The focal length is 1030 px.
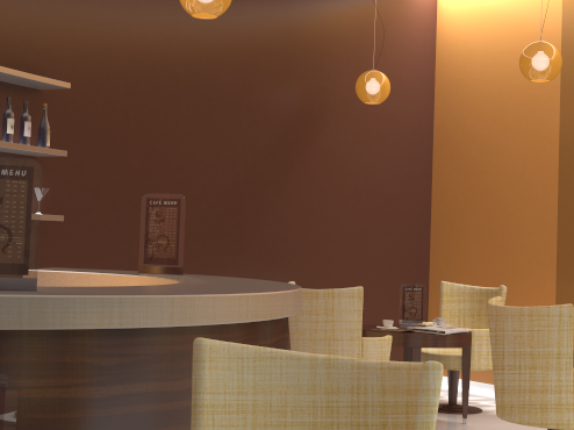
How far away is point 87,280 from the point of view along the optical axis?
203 inches

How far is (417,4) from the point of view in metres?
9.82

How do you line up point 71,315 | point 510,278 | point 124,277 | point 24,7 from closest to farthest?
point 71,315
point 124,277
point 24,7
point 510,278

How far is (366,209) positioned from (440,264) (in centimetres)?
97

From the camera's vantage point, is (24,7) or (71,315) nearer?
(71,315)

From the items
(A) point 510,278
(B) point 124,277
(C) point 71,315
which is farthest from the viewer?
(A) point 510,278

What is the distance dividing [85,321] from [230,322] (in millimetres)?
577

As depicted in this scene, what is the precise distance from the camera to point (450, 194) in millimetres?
9728

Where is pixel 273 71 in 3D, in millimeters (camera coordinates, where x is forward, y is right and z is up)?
(8704, -113, 1217)

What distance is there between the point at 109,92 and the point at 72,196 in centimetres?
83

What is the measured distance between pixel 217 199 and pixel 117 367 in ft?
16.8

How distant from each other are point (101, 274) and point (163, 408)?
1.90 meters

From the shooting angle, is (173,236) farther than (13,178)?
Yes

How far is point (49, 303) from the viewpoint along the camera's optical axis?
9.96ft

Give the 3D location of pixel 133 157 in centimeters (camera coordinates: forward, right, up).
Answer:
(761, -114, 43)

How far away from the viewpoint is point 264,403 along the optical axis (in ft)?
9.07

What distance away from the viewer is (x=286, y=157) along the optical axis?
8.81 m

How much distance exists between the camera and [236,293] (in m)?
3.56

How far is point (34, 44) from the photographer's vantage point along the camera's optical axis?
6787 mm

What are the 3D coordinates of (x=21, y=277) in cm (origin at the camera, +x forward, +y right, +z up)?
(325, -83, -19)

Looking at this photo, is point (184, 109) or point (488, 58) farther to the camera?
point (488, 58)

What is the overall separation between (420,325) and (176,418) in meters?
4.63

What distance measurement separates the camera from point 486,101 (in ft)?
30.9
